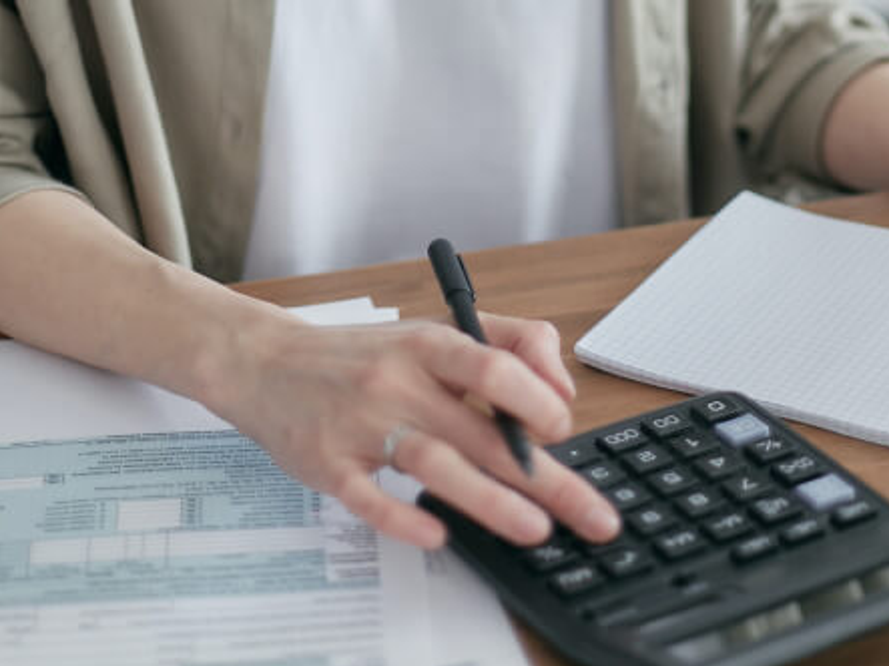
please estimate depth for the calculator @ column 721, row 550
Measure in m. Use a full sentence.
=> The calculator @ column 721, row 550 appears at a camera distance of 0.638 m.
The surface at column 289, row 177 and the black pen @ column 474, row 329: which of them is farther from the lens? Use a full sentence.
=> Of the two, the surface at column 289, row 177 and the black pen @ column 474, row 329, the farther is the surface at column 289, row 177.
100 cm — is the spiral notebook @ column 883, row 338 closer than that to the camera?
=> Yes
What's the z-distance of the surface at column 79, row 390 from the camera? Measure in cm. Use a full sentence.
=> From where the picture was taken, the surface at column 79, row 390 is about 76.4 cm away.
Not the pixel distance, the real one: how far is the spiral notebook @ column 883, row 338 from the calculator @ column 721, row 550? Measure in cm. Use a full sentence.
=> The calculator @ column 721, row 550 lies at a distance from the spiral notebook @ column 883, row 338 of about 17.9 cm.
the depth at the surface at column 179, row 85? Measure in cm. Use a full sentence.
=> Seen from the camera, the surface at column 179, row 85 lies at a depth of 94.4 cm.
